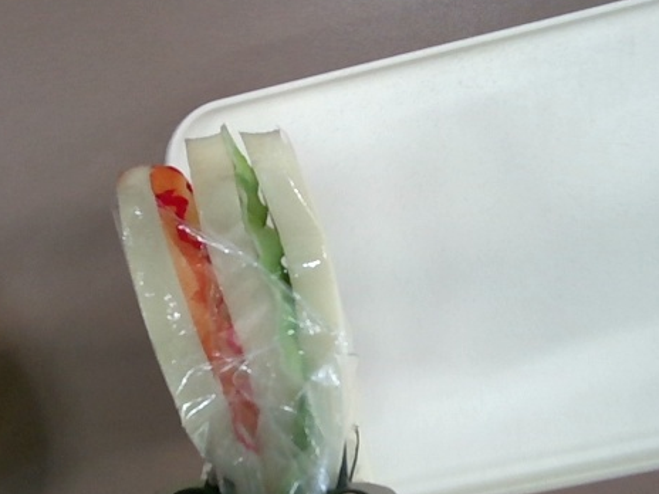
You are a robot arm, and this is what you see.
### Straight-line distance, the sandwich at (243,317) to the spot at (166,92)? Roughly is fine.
~7 in

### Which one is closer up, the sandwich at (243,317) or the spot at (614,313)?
The sandwich at (243,317) is the nearer one.

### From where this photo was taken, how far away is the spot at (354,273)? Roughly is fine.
About 12 in from the camera.

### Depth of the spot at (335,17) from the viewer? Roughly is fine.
The camera is 10 in from the spot at (335,17).

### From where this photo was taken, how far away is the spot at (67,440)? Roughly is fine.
About 13 in from the camera.

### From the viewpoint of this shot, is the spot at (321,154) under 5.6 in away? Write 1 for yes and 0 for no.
0

